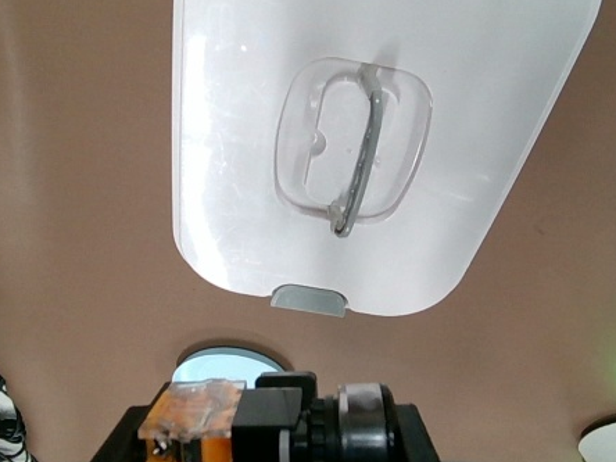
[INFO] the surface at column 211, row 25 vs the surface at column 323, row 411 closest: The surface at column 323, row 411.
[INFO] the surface at column 36, row 7 range from camera: 18.2 inches.
[INFO] depth at the surface at column 471, row 225: 15.8 inches.
[INFO] distance camera to the surface at column 257, row 409: 5.5 inches.
[INFO] the surface at column 540, row 300 or the surface at column 408, row 296 nearer camera: The surface at column 408, row 296.
